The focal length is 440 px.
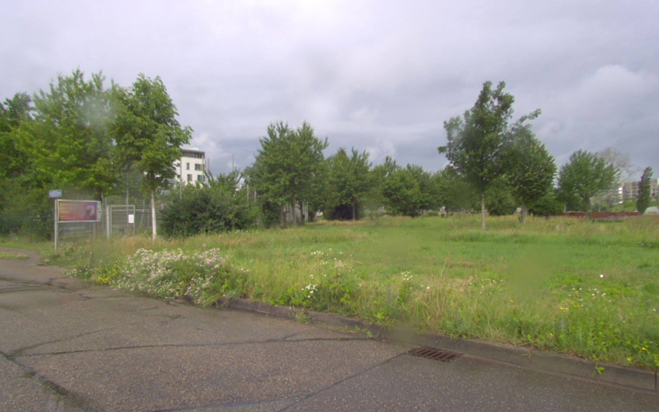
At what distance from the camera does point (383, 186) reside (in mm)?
55286

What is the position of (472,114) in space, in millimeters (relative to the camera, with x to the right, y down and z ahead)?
(9106, -5698, 29328)

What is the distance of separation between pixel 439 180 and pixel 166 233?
224 feet

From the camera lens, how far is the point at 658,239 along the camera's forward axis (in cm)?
1609

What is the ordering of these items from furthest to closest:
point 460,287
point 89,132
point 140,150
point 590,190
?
point 590,190, point 89,132, point 140,150, point 460,287

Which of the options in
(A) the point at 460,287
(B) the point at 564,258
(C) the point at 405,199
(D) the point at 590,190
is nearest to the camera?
(A) the point at 460,287

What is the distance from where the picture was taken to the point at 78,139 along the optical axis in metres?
23.4

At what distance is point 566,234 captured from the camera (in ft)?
63.8

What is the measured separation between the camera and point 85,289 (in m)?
10.5

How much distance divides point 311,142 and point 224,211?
57.9 feet

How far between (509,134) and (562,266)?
19372 mm

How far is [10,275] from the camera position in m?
10.7

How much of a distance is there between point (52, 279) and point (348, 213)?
50106mm

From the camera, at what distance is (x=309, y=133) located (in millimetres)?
36146

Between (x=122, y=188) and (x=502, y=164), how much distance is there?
78.3 ft

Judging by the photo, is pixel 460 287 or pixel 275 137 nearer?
pixel 460 287

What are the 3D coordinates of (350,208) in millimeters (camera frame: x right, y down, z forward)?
(2752, 269, 59049)

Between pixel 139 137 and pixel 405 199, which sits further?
pixel 405 199

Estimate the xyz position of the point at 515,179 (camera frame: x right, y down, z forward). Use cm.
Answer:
(1570, -219, 3893)

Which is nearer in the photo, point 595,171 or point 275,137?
point 275,137

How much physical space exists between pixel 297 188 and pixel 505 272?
1172 inches

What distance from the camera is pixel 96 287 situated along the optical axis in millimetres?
9806

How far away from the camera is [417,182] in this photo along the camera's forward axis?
7720cm
